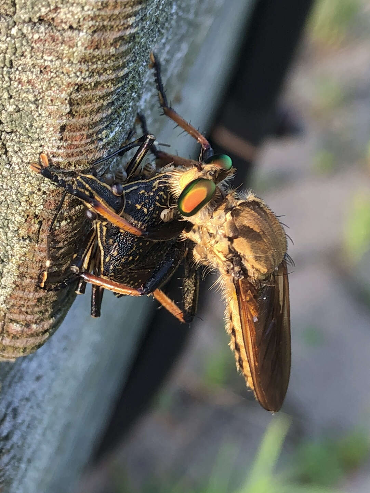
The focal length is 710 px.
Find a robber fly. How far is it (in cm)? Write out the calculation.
Location: (192, 238)
Endpoints: (42, 154), (288, 347)
Size in the image = √((288 − 42)² + (347 − 154)²) = 313 px
Physical size ≈ 2.9 cm
Depth = focal length × physical size / size in the image = 710 × 2.9 / 313 = 6.6 cm
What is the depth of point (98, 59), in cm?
4.2
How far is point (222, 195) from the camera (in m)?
0.066
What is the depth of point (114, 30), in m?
0.041
